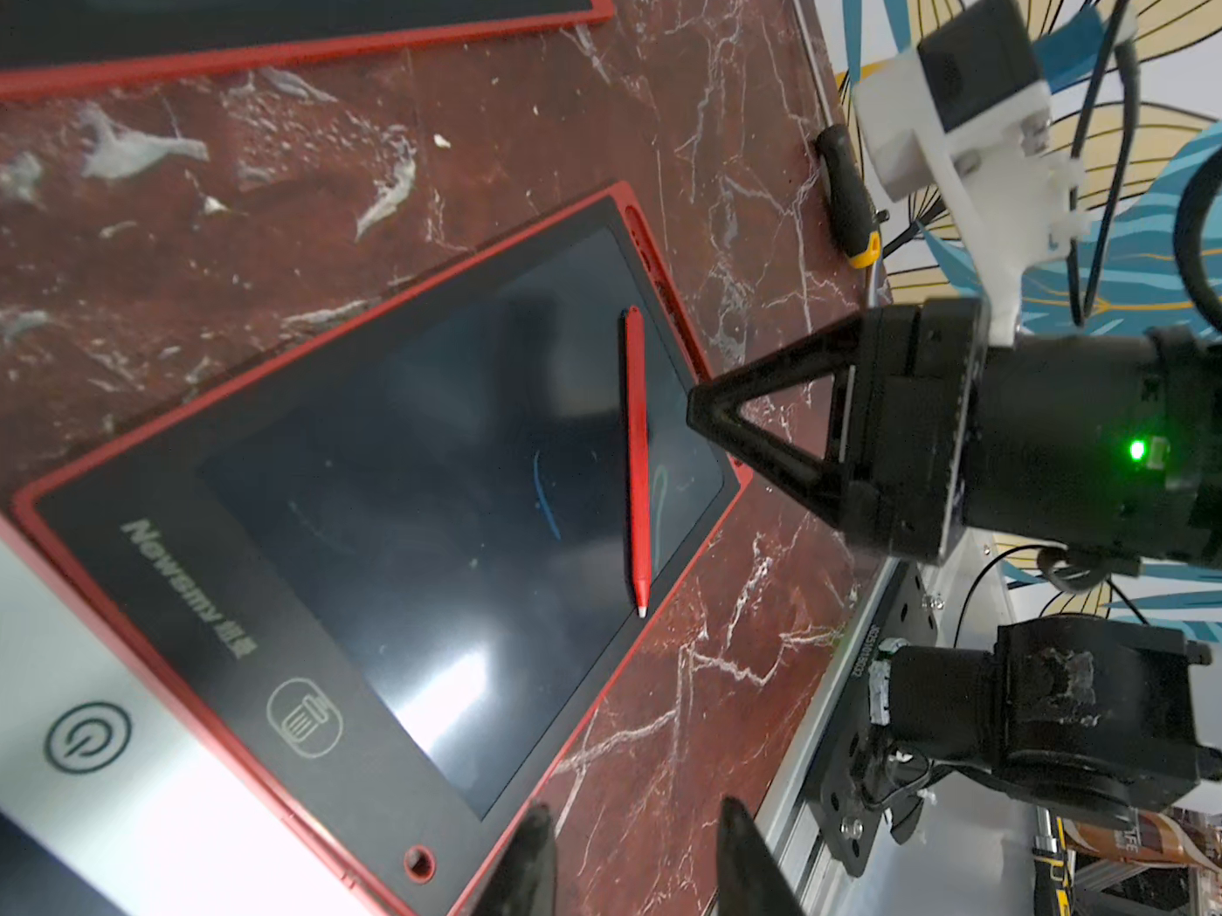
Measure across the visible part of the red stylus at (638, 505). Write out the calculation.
Actual span ≈ 12.1 cm
Edge pixels: (633, 307), (642, 617)
Apparent span = sqrt((642 - 633)^2 + (617 - 307)^2) = 310 px
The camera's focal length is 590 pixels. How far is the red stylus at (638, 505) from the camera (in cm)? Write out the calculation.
Depth = focal length * actual span / apparent span = 590 * 12.1 / 310 = 23.0 cm
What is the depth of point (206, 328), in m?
0.142
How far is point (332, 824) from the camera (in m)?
0.148
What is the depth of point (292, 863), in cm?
14.1
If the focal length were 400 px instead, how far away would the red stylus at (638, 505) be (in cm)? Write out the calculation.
Depth = focal length * actual span / apparent span = 400 * 12.1 / 310 = 15.6 cm
